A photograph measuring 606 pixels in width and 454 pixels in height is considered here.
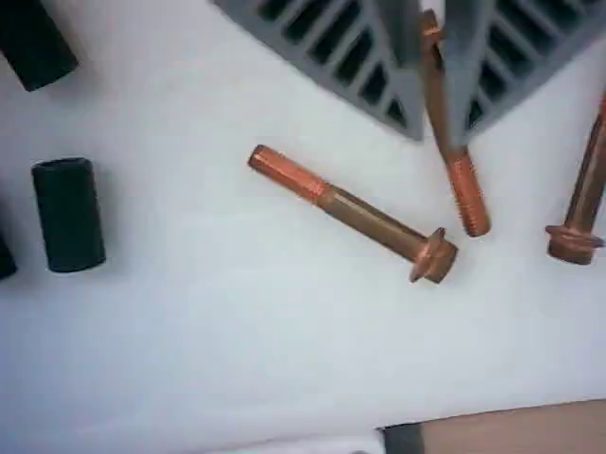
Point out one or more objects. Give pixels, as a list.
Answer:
- copper flanged bolt (469, 194)
- white board (285, 359)

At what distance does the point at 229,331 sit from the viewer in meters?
0.234

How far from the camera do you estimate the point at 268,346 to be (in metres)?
0.234

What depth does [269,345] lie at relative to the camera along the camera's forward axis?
234mm

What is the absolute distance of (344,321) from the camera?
233 millimetres

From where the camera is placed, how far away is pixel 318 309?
23.4 centimetres

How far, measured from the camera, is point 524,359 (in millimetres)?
232

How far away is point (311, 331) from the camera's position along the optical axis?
234 mm
